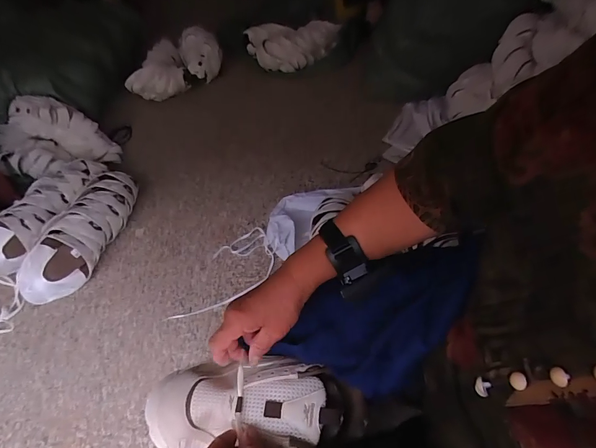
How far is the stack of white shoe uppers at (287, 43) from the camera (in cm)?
136.2
